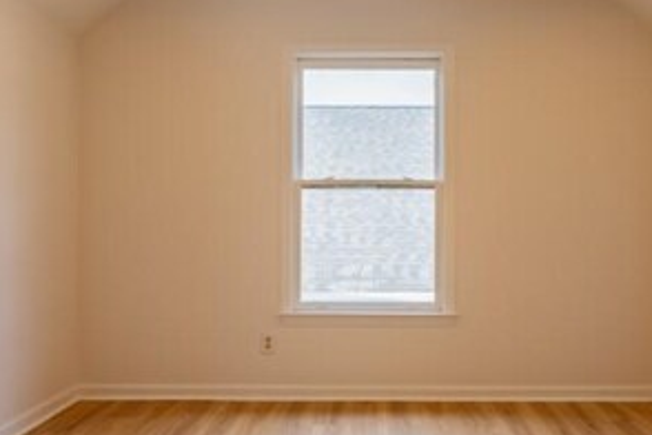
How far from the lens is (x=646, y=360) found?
371cm

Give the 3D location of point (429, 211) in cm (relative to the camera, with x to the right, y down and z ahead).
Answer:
(66, -4, 388)

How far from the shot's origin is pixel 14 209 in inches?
130

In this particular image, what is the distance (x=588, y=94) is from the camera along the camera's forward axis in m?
3.70

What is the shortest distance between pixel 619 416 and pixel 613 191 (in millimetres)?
1309

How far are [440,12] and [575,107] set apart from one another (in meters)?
1.03

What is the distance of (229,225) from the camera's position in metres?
3.86

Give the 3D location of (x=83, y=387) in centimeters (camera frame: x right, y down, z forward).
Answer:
(-147, 102, 395)

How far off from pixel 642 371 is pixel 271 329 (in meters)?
2.28

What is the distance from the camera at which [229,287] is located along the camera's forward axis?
387 cm

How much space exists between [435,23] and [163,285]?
234 centimetres

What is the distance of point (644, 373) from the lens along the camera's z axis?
12.2ft

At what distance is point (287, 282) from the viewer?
3867 millimetres

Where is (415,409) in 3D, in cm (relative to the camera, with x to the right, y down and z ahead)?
(53, 111, 363)

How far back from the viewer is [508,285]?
3759 mm

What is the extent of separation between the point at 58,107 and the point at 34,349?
4.47 ft

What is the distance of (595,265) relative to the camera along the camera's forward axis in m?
3.71

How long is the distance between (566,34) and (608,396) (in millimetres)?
2237
